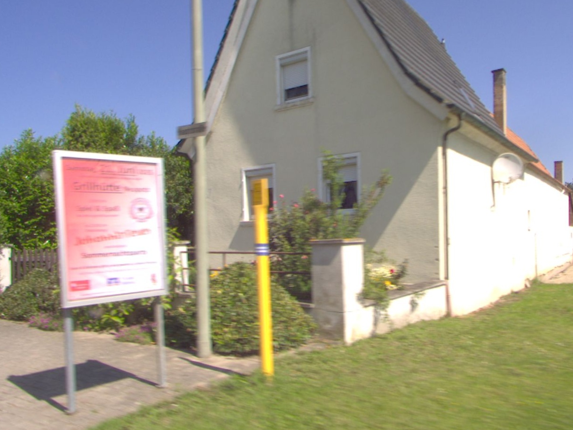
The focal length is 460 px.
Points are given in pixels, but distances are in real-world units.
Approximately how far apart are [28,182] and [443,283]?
1302cm

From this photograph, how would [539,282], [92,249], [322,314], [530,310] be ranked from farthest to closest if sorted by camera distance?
[539,282] > [530,310] > [322,314] > [92,249]

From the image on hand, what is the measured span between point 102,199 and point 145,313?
5.12m

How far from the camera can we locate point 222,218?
13.7m

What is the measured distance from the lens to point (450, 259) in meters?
9.78

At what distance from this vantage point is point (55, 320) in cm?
774

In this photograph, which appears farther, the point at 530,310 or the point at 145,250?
the point at 530,310

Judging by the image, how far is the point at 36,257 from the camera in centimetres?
1395

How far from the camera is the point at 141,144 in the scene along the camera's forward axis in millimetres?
17980

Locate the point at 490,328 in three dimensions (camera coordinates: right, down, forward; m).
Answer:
(3.66, 1.96, 7.91)

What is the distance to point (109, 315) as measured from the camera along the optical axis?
7.28 metres

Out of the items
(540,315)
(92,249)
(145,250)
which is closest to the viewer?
(92,249)

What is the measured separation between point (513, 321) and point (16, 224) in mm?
14484

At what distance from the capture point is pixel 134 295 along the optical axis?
4390mm

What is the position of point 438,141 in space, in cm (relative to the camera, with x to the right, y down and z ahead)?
(322, -150, 963)

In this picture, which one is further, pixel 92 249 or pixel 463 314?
pixel 463 314

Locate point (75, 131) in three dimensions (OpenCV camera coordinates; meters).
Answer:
(-7.42, -2.80, 17.38)

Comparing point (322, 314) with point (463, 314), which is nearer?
point (322, 314)

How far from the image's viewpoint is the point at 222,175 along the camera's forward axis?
13.7 m

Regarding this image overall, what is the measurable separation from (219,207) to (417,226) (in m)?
6.20

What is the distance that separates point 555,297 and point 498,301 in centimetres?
164

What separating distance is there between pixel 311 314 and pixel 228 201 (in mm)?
7391

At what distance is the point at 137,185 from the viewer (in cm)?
449
